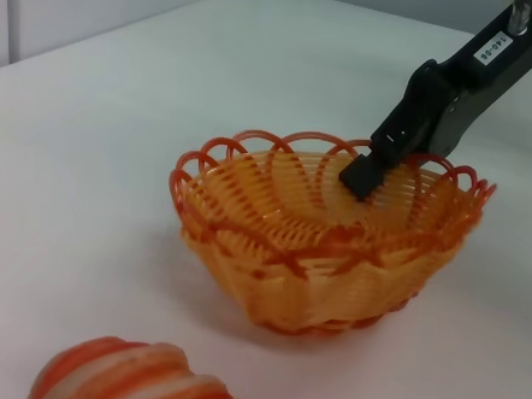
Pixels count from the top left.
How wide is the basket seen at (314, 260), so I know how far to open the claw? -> 11.6 cm
